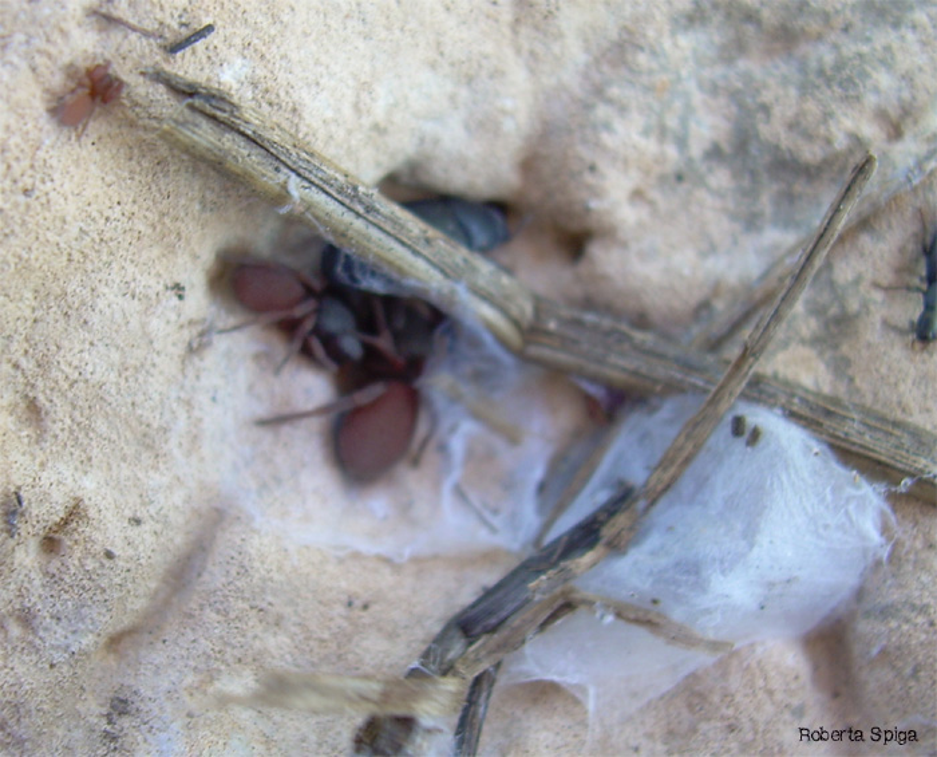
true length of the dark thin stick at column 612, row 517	3.8 centimetres
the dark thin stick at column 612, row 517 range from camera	5.1 centimetres
